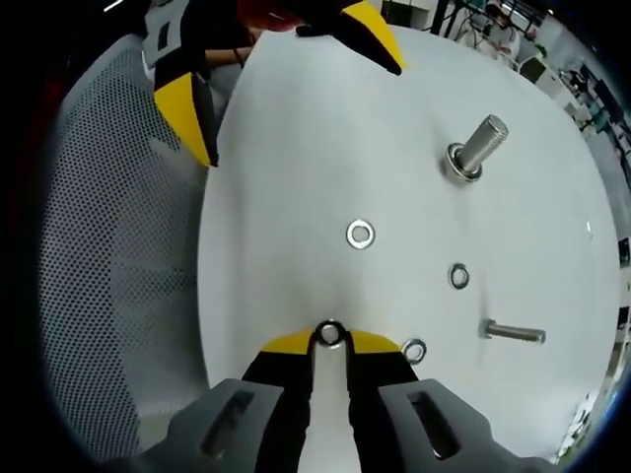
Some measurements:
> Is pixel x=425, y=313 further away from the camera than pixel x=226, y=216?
No
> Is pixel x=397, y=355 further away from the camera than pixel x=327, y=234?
No
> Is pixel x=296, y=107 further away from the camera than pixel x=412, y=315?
Yes
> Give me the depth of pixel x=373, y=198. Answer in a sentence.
From where the picture was taken, pixel x=373, y=198 is about 142 millimeters away.
